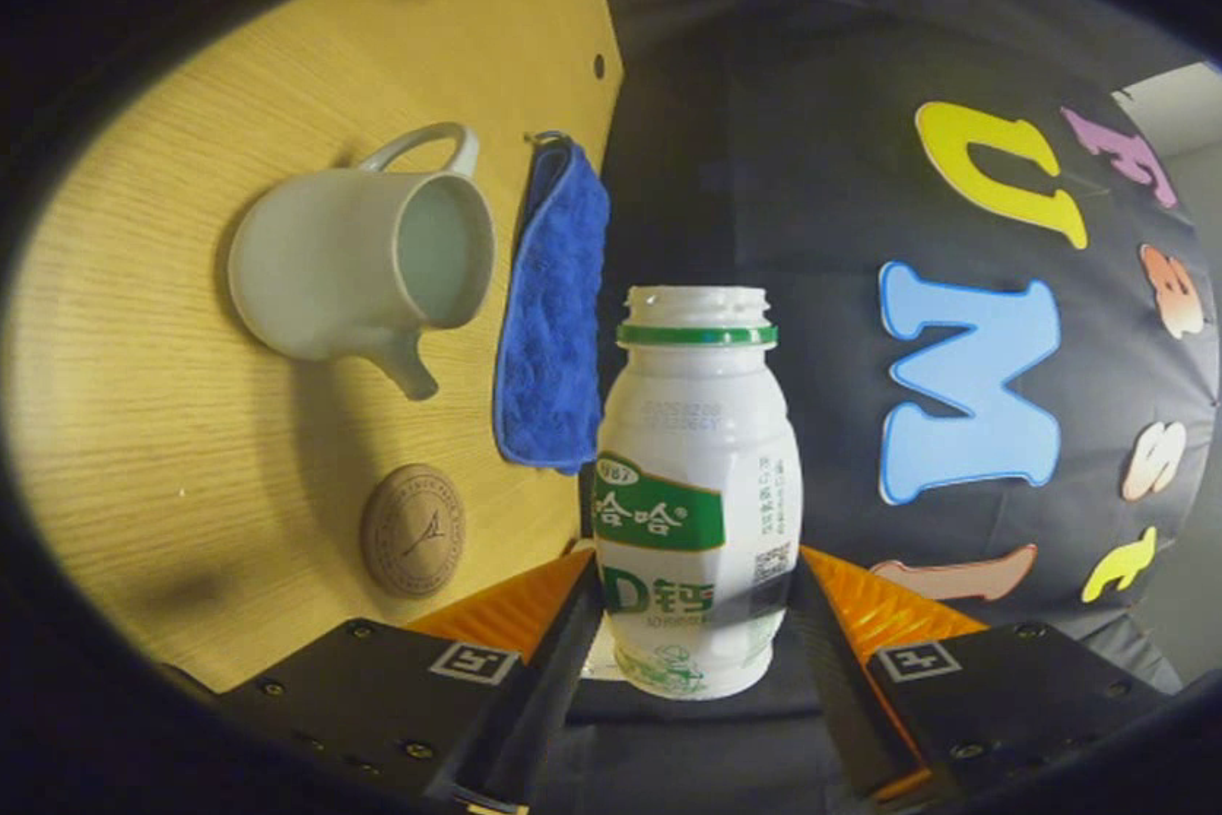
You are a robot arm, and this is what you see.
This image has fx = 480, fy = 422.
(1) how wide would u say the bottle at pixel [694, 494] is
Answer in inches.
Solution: I'd estimate 2.1 in.
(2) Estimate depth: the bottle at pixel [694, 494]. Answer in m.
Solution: 0.106 m, roughly.
